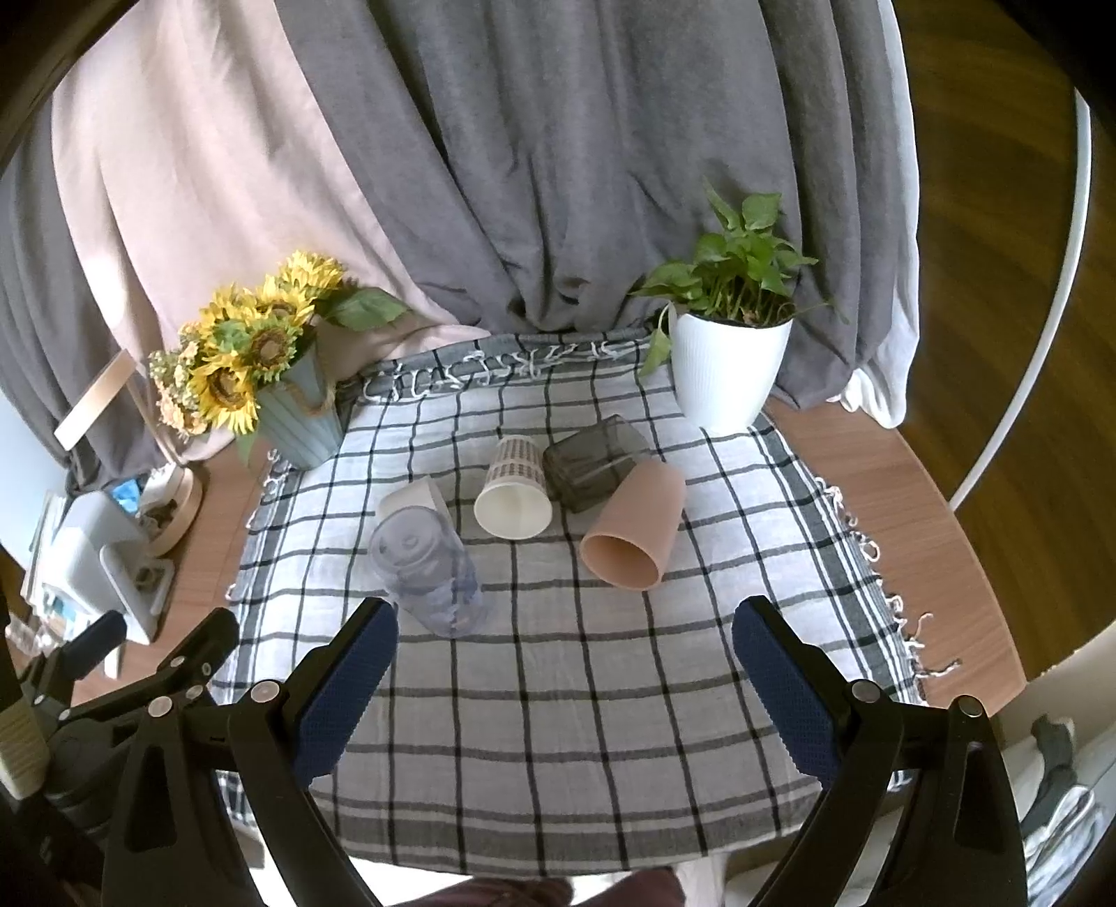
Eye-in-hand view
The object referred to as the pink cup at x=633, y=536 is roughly 5 inches long.
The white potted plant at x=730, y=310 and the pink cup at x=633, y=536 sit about 11 inches from each other.
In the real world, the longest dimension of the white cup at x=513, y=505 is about 4 inches.
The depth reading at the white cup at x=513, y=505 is 16 inches.
